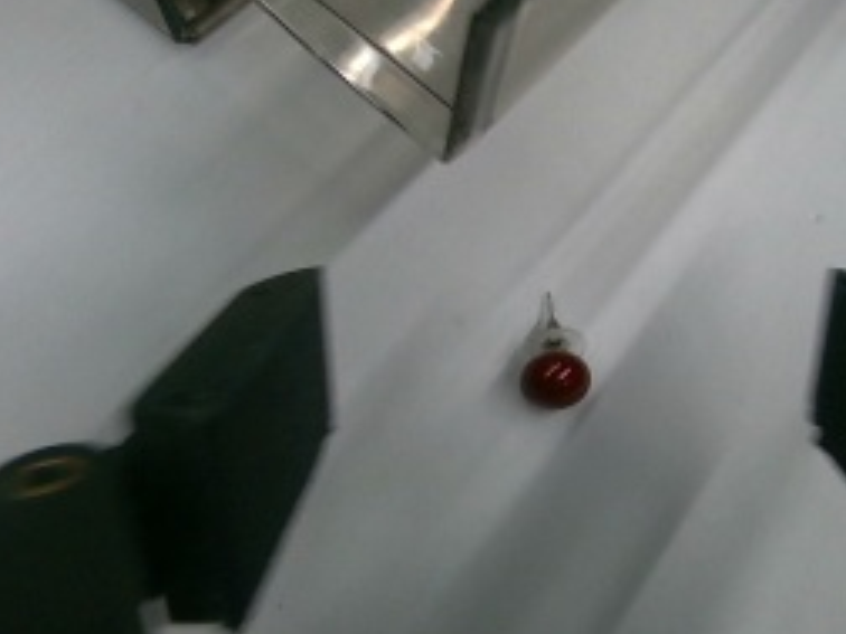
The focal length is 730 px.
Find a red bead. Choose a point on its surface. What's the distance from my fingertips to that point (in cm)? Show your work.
Where the fingertips would meet: at (572, 317), depth ≈ 11.4 cm
Red bead: at (555, 370), depth ≈ 11.9 cm
Forward = object depth − fingertip depth = 11.9 − 11.4 = 0.5 cm
Right of the fingertips ≈ -0.2 cm
Down from the fingertips ≈ 0.9 cm
Straight-line distance = √(forward² + right² + down²) = √(0.5² + (-0.2)² + 0.9²) = 1.0 cm
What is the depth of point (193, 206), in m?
0.13
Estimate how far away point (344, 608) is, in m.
0.11
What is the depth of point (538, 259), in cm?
13.4
